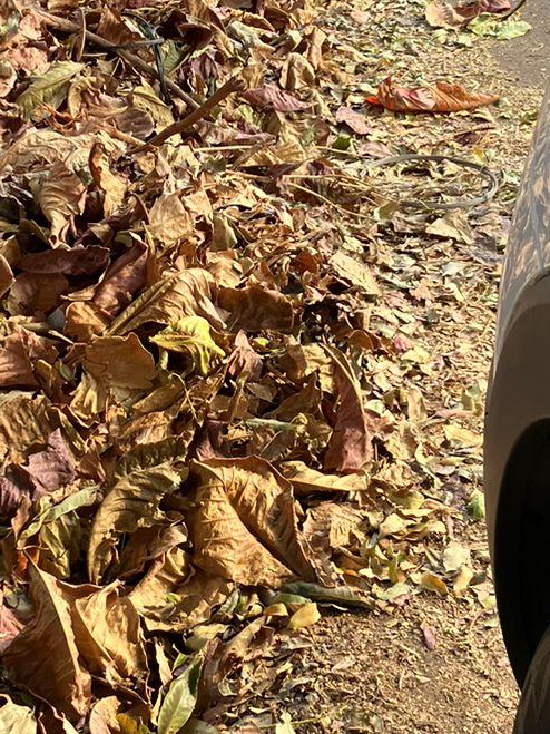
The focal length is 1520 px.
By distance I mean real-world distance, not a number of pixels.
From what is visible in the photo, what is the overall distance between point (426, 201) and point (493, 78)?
3.44 feet

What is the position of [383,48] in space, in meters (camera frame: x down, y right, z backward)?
(-1.15, 0.39, -5.43)

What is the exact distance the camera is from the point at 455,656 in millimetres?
2784

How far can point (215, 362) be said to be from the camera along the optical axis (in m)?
3.18

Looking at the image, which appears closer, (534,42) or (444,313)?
(444,313)

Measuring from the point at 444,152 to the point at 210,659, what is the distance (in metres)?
2.31

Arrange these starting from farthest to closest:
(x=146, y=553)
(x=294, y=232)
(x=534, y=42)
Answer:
(x=534, y=42), (x=294, y=232), (x=146, y=553)

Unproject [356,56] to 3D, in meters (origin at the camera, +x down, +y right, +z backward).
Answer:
(-1.10, 0.29, -5.33)

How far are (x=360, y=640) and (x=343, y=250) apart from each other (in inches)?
52.9

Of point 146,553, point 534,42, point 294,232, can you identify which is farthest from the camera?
point 534,42

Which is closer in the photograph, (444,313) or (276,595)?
(276,595)

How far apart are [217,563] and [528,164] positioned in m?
1.31

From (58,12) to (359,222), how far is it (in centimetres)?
111

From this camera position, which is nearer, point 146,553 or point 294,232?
point 146,553

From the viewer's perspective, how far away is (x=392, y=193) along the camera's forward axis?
435 centimetres

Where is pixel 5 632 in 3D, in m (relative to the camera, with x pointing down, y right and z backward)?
(0.46, -0.47, -2.63)

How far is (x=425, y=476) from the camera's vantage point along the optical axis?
3.22 metres

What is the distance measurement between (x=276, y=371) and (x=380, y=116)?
1832 mm

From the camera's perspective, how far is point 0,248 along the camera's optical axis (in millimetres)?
3156

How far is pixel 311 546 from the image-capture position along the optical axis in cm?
293

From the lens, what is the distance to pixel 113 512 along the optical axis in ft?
9.32

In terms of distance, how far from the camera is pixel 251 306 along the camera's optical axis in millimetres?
3365

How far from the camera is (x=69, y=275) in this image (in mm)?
3233
